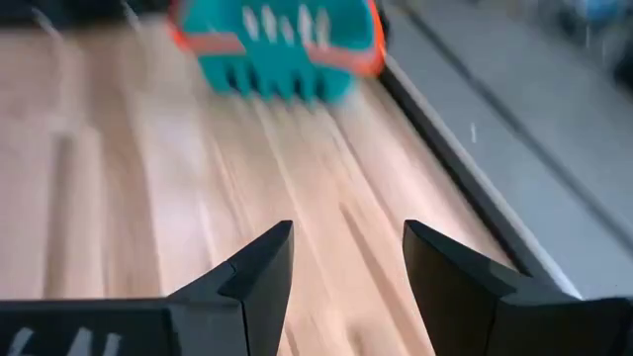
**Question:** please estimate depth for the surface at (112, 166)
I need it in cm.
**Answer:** I'd say 33.1 cm.

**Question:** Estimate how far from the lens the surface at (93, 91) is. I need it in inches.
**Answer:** Roughly 15.2 in.

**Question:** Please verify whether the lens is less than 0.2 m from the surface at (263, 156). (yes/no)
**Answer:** no

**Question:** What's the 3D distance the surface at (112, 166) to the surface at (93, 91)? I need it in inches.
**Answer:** Straight line: 4.9 in.

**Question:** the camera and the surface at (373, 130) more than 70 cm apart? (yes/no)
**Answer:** no

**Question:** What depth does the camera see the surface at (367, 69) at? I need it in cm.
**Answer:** 35.5 cm, roughly.

